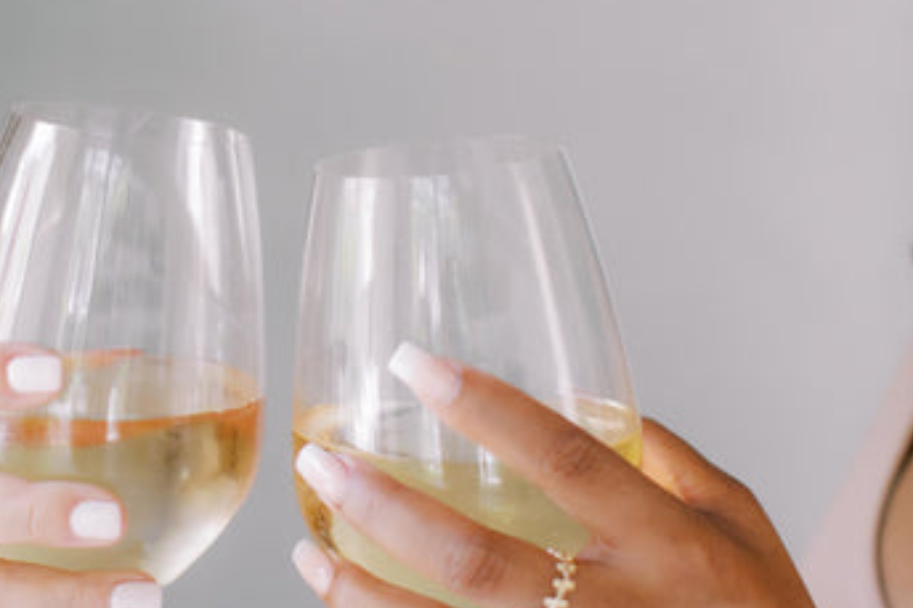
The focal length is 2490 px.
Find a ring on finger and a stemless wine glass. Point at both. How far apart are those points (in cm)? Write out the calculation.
Ring on finger: pixel (556, 596), depth ≈ 58.4 cm
Stemless wine glass: pixel (118, 322), depth ≈ 63.4 cm
Gap in the image plane ≈ 12.4 cm
Depth gap = 63.4 − 58.4 = 5.0 cm
Distance = √(gap in the image plane² + depth gap²) = √(12.4² + 5.0²) = 13.4 cm
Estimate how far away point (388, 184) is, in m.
0.637
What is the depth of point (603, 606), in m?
0.587
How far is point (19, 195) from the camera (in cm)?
64.0
